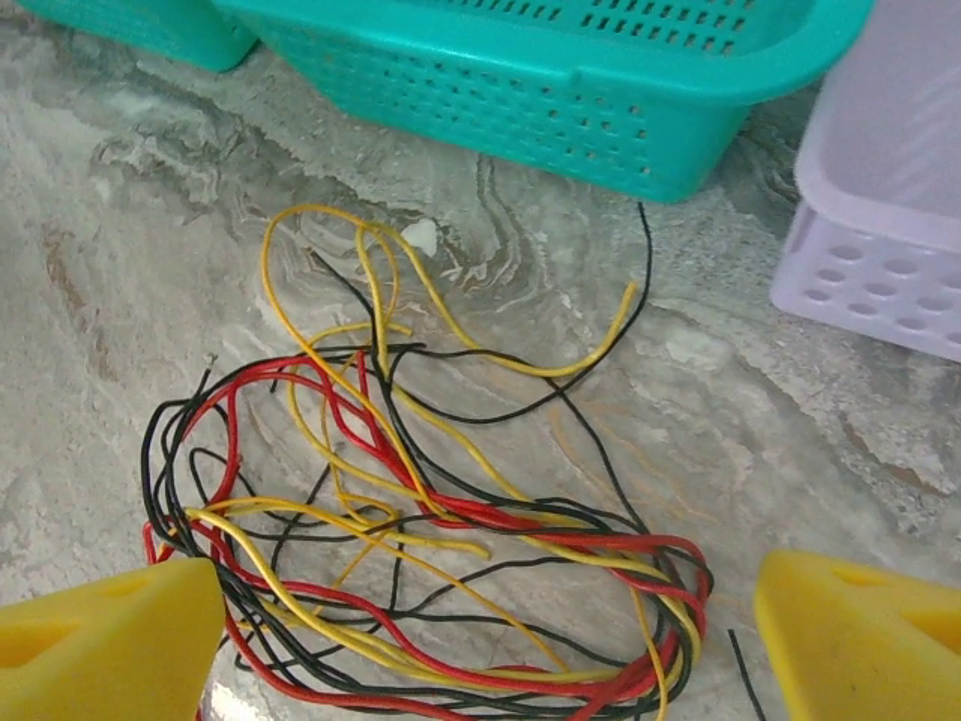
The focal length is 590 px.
Input: Locate a teal basket and estimate the distance from the camera (m).
Output: column 571, row 77, 0.16m
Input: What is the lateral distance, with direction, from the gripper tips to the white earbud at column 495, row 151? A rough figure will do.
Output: I don't see a white earbud.
